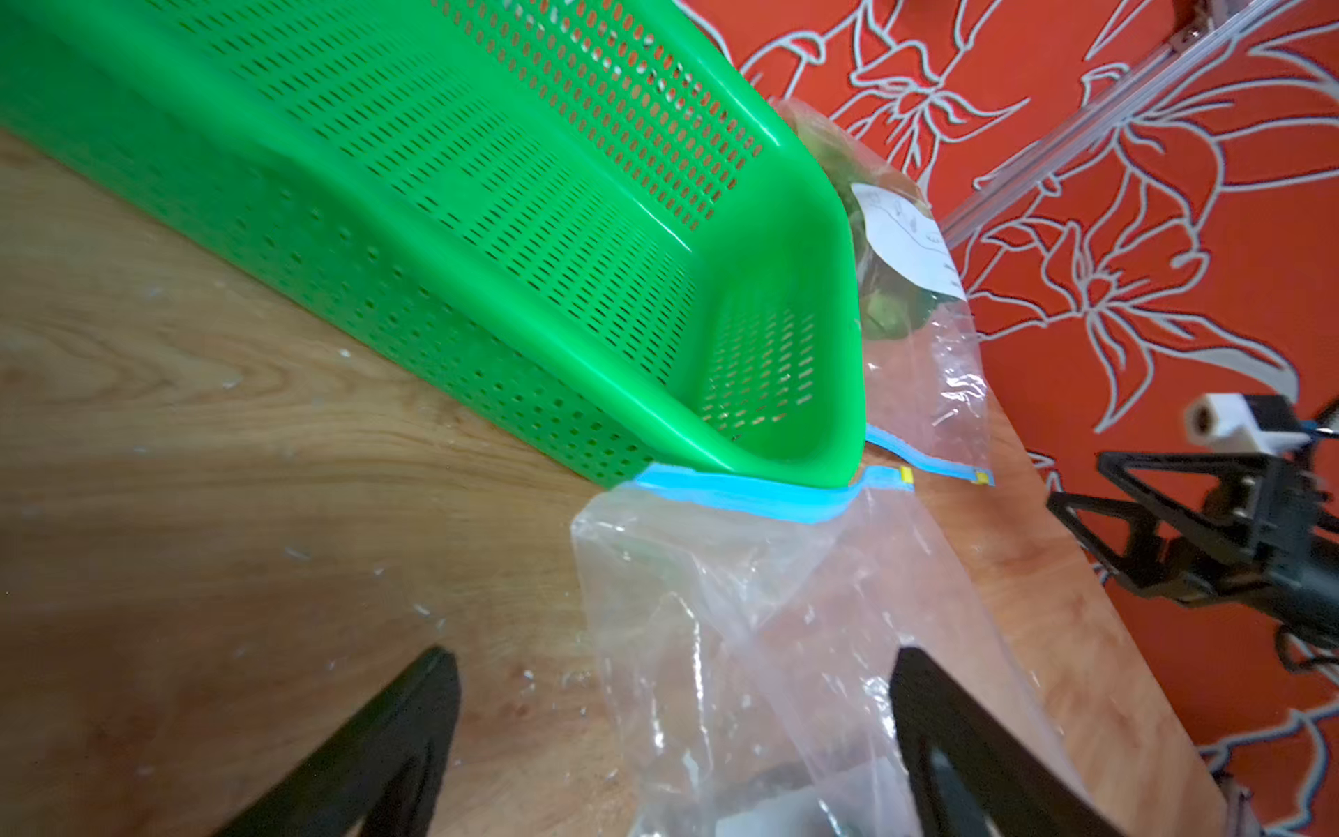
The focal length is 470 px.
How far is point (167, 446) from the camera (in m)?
0.135
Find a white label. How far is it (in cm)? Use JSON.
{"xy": [904, 236], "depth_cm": 39.2}
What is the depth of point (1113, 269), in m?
0.637
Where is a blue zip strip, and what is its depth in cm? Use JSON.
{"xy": [936, 466], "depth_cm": 41.0}
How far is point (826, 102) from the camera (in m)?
0.539
